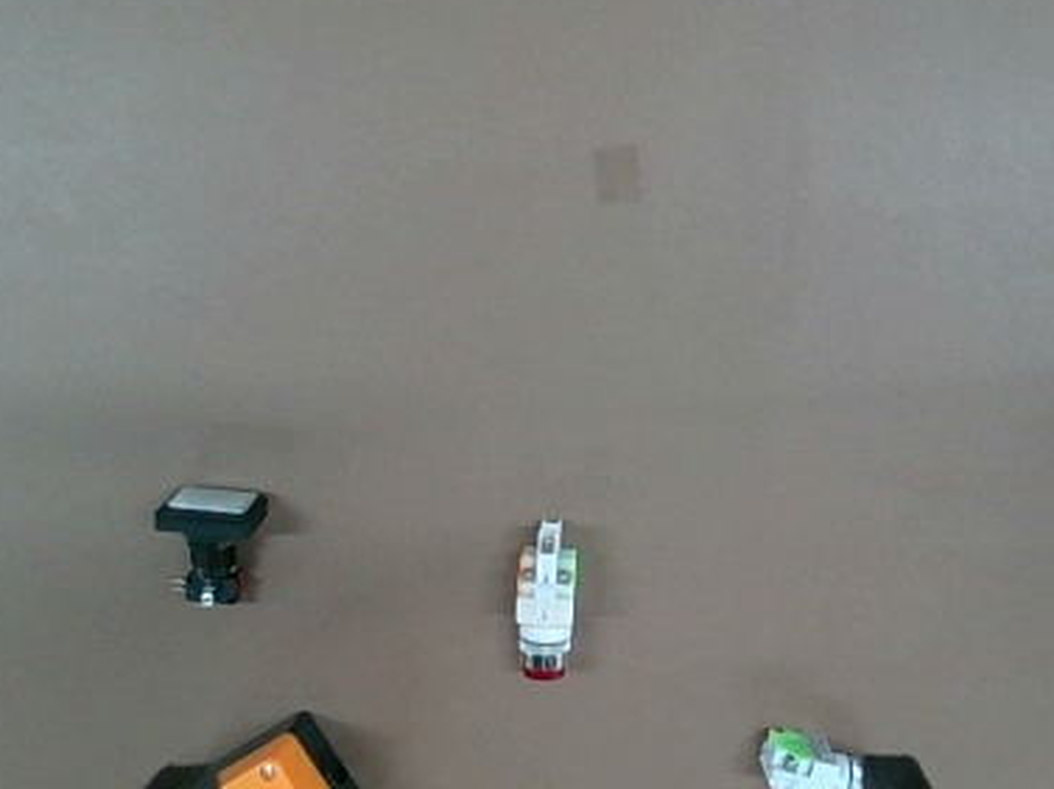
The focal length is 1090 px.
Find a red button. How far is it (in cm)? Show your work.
Position in the image: (546, 602)
Edge pixels: (546, 519), (546, 678)
Apparent size = 678 - 519 = 159 px
Actual size ~ 8.5 cm
Distance = focal length * actual size / apparent size = 1090 * 8.5 / 159 = 58.3 cm
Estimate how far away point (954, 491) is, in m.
0.60
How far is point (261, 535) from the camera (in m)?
0.60
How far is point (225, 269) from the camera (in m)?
0.58
